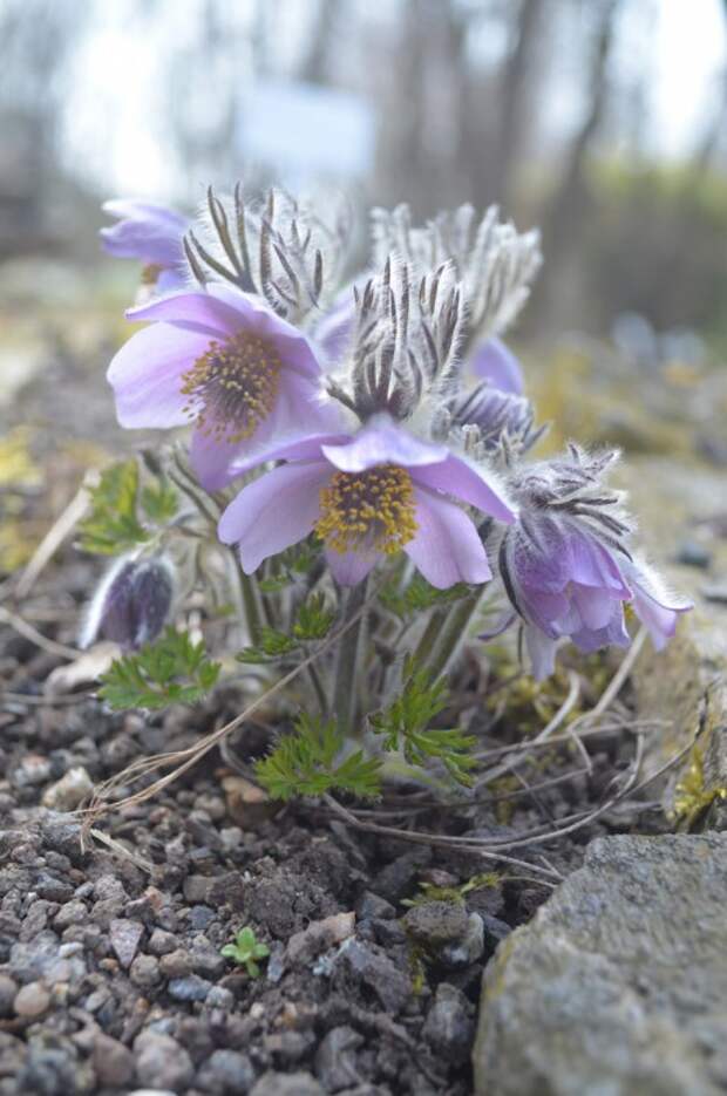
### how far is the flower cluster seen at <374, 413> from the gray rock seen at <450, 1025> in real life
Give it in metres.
Approx. 0.110 metres

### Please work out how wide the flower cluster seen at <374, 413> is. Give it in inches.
Approx. 4.3 inches

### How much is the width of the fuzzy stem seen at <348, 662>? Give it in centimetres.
Approx. 0.4 centimetres

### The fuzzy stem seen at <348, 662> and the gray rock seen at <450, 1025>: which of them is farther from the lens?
The fuzzy stem

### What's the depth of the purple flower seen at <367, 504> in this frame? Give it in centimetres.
Approx. 28.9 centimetres

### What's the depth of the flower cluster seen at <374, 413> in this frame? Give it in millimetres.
Approx. 292 millimetres

